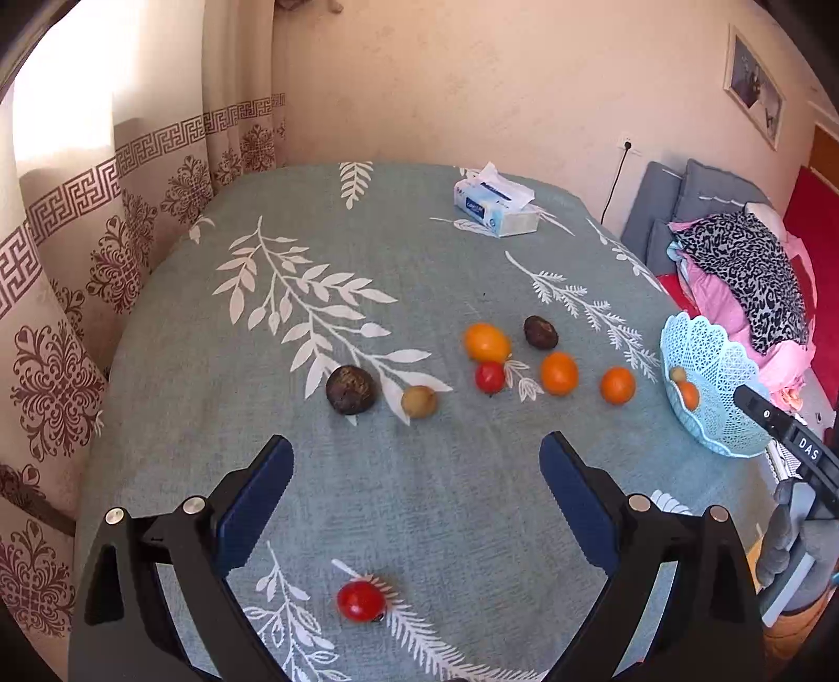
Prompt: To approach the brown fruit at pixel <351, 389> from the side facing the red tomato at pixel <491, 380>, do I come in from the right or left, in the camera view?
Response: Right

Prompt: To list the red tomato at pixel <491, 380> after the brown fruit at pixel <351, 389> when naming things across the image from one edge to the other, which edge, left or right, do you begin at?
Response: Left

